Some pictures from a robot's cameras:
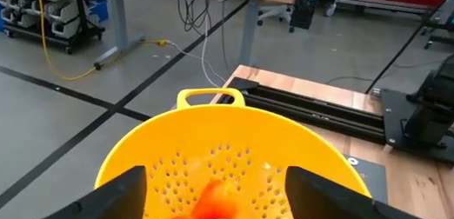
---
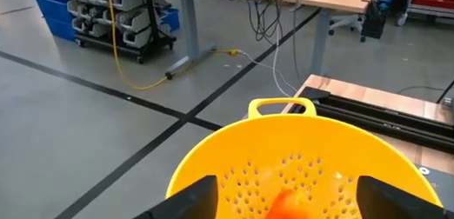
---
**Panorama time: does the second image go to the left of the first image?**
Yes.

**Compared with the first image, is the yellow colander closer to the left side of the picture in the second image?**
No.

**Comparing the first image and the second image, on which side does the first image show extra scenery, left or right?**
Right.

